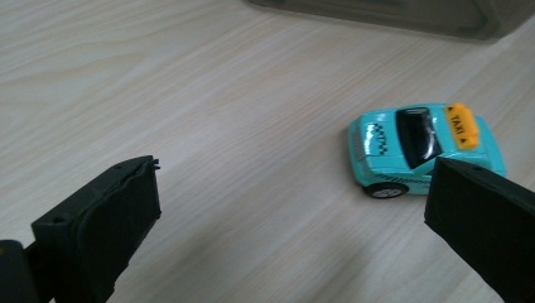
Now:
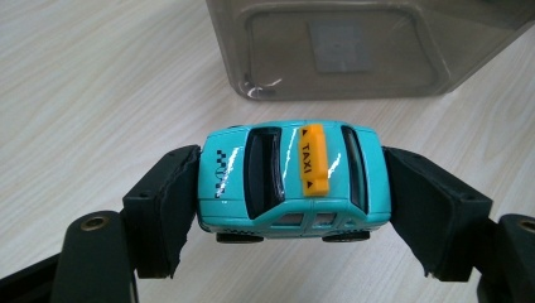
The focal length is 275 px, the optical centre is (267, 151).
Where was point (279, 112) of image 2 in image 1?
[284, 24]
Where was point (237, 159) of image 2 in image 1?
moved
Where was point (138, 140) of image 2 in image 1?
[104, 20]
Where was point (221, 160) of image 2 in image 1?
moved
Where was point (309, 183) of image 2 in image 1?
moved
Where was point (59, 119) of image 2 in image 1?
out of view
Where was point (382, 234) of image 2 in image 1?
hidden
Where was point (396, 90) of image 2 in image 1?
[433, 27]
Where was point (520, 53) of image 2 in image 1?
out of view
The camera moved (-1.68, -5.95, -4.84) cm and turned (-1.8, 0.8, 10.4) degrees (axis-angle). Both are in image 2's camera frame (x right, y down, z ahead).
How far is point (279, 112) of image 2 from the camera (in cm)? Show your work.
Match in image 1: (284, 24)
Lens distortion: small
Without the rotation = (284, 24) rotated by (1.8, -0.8, -10.4) degrees = (256, 13)
Shift in y = 13 - 112 = -99 px
Pixels from centre = 13 - 151 = -138 px
Depth = (focal length · move down - pixels from centre · move ahead) / shift = (275 · (-5.95) - (-138) · (-4.84)) / (-99) = (-1636.25 - 667.92) / (-99) = -2304.17 / (-99) = 23.3 cm
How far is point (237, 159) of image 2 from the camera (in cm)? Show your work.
Match in image 1: it moved, so can't triangulate
Depth ≈ 8.5 cm
